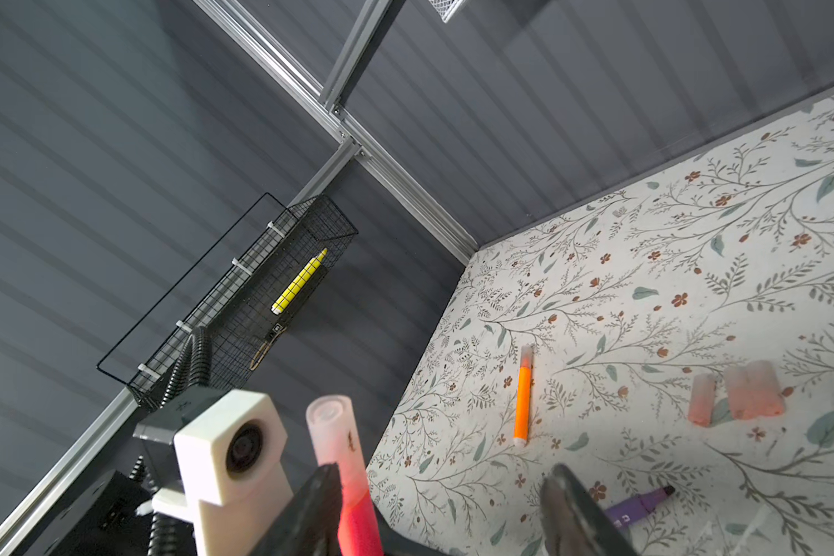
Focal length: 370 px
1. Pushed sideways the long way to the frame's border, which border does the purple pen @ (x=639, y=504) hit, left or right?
left
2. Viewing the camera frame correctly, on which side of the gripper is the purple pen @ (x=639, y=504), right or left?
right
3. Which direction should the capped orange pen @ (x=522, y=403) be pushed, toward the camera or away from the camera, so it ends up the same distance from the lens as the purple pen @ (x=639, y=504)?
toward the camera
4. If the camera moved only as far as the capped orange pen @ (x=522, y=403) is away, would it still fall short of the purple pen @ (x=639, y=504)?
no
